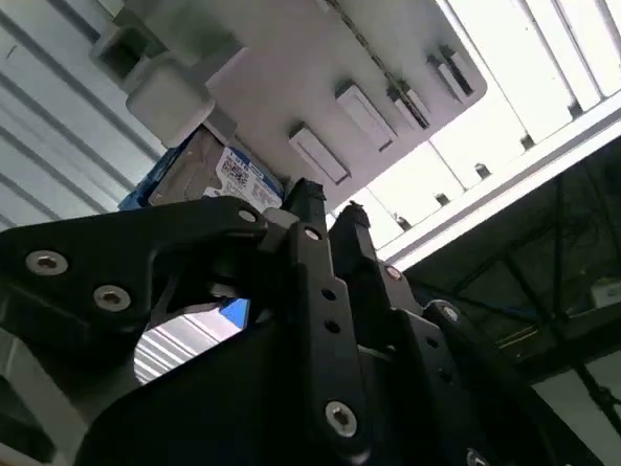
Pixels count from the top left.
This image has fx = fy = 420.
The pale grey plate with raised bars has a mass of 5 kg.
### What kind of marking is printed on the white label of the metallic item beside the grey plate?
It has a square, black-and-white code like a QR code, along with some small print.

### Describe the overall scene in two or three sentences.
A black gripper with metal screws reaches over a grooved, silvery work surface. Beyond its fingers are a pale grey plate with raised bars and slots, and a metallic item with a printed label. Past the edge of the bright surface, the background is dark.

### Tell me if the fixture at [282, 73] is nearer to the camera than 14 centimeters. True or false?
false

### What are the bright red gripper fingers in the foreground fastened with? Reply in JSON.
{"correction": "The gripper fingers are black, not bright red.", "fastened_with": "metal screws"}

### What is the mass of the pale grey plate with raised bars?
The pale grey plate has a mass of 5 kg.

